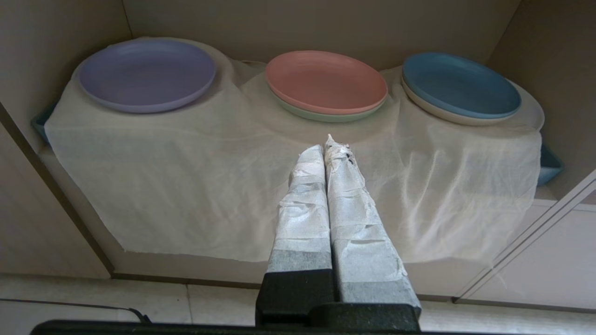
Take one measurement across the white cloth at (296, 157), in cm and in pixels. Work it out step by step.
True span ≈ 70.9 cm
Endpoints: (46, 135), (535, 179)
Span in the image = √((535 − 46)² + (179 − 135)²) = 491 px
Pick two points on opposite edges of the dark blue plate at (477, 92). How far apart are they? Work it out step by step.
True span ≈ 18.8 cm
Endpoints: (403, 67), (519, 106)
Span in the image = √((519 − 403)² + (106 − 67)²) = 122 px
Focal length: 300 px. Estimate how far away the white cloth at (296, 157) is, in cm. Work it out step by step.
Distance = focal length × true span / span in the image = 300 × 70.9 / 491 = 43.3 cm
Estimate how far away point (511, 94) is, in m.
0.492
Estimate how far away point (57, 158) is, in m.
0.427
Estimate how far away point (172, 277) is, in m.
0.700
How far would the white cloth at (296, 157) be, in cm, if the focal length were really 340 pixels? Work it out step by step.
Distance = focal length × true span / span in the image = 340 × 70.9 / 491 = 49.1 cm
